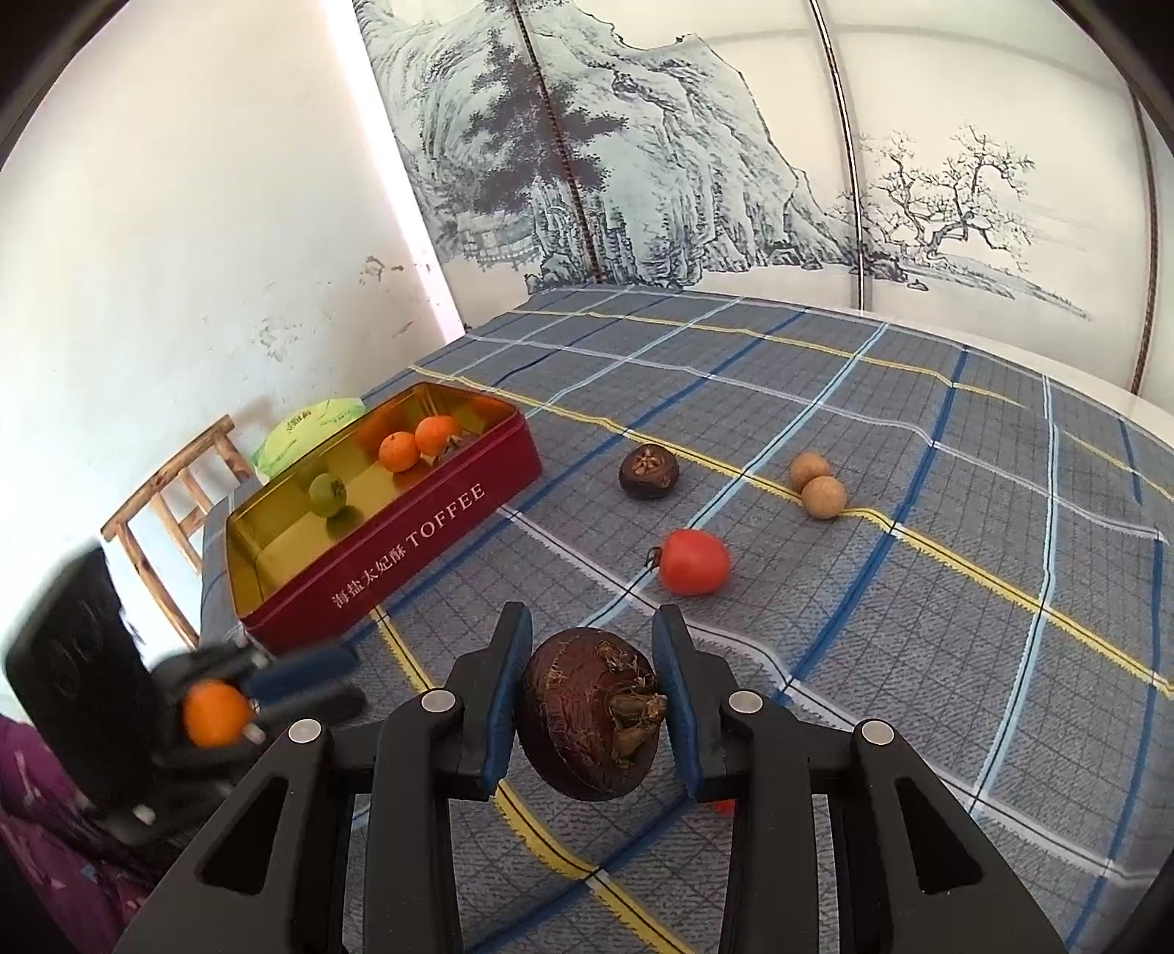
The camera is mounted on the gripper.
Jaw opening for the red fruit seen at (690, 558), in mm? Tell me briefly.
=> I'd say 34 mm.
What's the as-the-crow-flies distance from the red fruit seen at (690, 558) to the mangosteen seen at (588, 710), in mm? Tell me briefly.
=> roughly 128 mm
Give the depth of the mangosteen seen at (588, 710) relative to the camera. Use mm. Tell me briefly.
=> Roughly 86 mm from the viewpoint.
